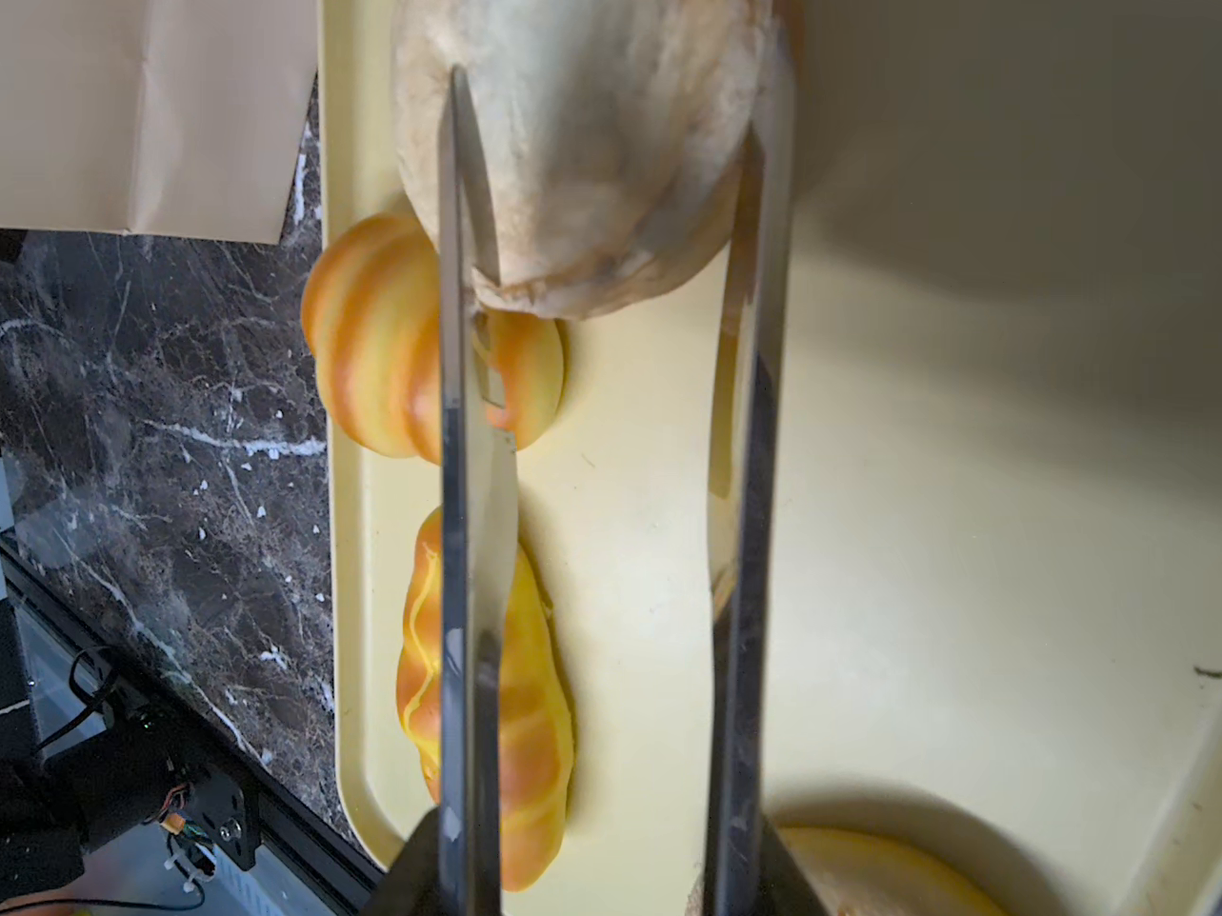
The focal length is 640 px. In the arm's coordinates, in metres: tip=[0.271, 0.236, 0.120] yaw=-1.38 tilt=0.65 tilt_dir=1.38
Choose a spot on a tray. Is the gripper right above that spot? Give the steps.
Tray: at (1149, 270)
Going straight down, the gripper lands at: (798, 594)
Offset right in the picture ≈ 0.060 m
Offset up in the picture ≈ 0.076 m
Picture right, in the arm's axes = (cos(yaw), sin(yaw)) = (cos(-1.38), sin(-1.38)) = (0.190, -0.982)
Picture up, in the arm's axes = (-sin(yaw), cos(yaw)) = (0.982, 0.190)
Move = offset right · picture right + offset up · picture up = 0.060 · (0.190, -0.982) + 0.076 · (0.982, 0.190) = (0.086, -0.044) m
Target = tip + move = (0.271, 0.236) + (0.086, -0.044) = (0.357, 0.192) m
Distance to move = √(0.086² + (-0.044)²) = 0.097 m
Lined up (within 0.02 m)? 0.097 ≥ 0.02, so no
